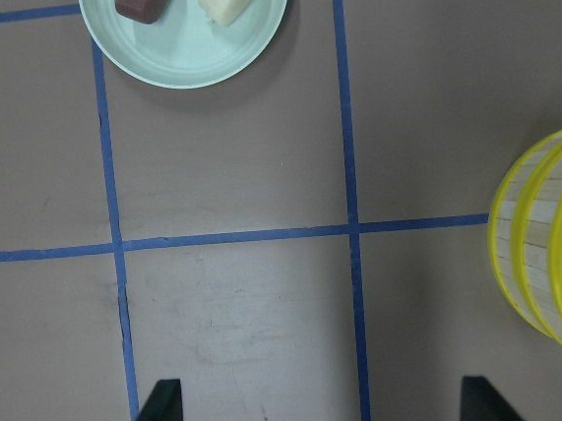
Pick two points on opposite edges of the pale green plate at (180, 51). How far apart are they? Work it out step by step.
Real span ≈ 16.7 cm
Edges: (93, 37), (271, 37)
Span in pixels = 271 − 93 = 178 px
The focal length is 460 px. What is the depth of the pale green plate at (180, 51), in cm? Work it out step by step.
Depth = focal length × real span / span in pixels = 460 × 16.7 / 178 = 43.2 cm
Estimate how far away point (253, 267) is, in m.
0.461
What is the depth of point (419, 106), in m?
0.441
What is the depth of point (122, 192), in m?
0.462
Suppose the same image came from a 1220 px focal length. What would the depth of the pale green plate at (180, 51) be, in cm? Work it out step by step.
Depth = focal length × real span / span in pixels = 1220 × 16.7 / 178 = 114.5 cm
